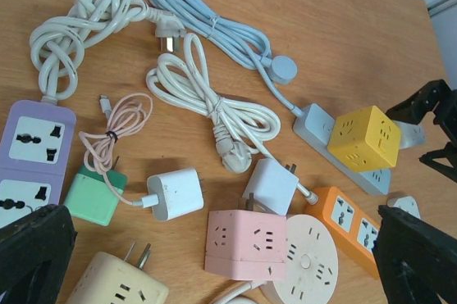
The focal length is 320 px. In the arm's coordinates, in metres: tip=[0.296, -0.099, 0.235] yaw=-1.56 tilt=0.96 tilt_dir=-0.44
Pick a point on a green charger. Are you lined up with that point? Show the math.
Green charger: pixel (89, 201)
Spot straight below the gripper: (85, 230)
Offset right in the image: about -0.005 m
Offset up in the image: about 0.023 m
Image right, in the arm's axes = (cos(yaw), sin(yaw)) = (cos(-1.56), sin(-1.56)) = (0.011, -1.000)
Image up, in the arm's axes = (-sin(yaw), cos(yaw)) = (1.000, 0.011)
Move = offset right * image right + offset up * image up = -0.005 * (0.011, -1.000) + 0.023 * (1.000, 0.011) = (0.023, 0.005) m
Goal = tip + move = (0.296, -0.099) + (0.023, 0.005) = (0.319, -0.094) m
Distance to move = sqrt(0.023^2 + 0.005^2) = 0.024 m
Lined up (within 0.02 m)? 0.024 >= 0.02, so no
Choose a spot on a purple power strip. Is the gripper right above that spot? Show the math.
Purple power strip: pixel (26, 180)
Spot straight below the gripper: (85, 230)
Offset right in the image: about -0.053 m
Offset up in the image: about 0.035 m
Image right, in the arm's axes = (cos(yaw), sin(yaw)) = (cos(-1.56), sin(-1.56)) = (0.011, -1.000)
Image up, in the arm's axes = (-sin(yaw), cos(yaw)) = (1.000, 0.011)
Move = offset right * image right + offset up * image up = -0.053 * (0.011, -1.000) + 0.035 * (1.000, 0.011) = (0.034, 0.053) m
Goal = tip + move = (0.296, -0.099) + (0.034, 0.053) = (0.330, -0.046) m
Distance to move = sqrt(0.034^2 + 0.053^2) = 0.063 m
Lined up (within 0.02 m)? 0.063 >= 0.02, so no
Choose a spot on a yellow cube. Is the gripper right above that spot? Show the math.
Yellow cube: pixel (365, 138)
Spot straight below the gripper: (85, 230)
Offset right in the image: about 0.276 m
Offset up in the image: about 0.106 m
Image right, in the arm's axes = (cos(yaw), sin(yaw)) = (cos(-1.56), sin(-1.56)) = (0.011, -1.000)
Image up, in the arm's axes = (-sin(yaw), cos(yaw)) = (1.000, 0.011)
Move = offset right * image right + offset up * image up = 0.276 * (0.011, -1.000) + 0.106 * (1.000, 0.011) = (0.109, -0.275) m
Goal = tip + move = (0.296, -0.099) + (0.109, -0.275) = (0.405, -0.374) m
Distance to move = sqrt(0.109^2 + (-0.275)^2) = 0.296 m
Lined up (within 0.02 m)? 0.296 >= 0.02, so no
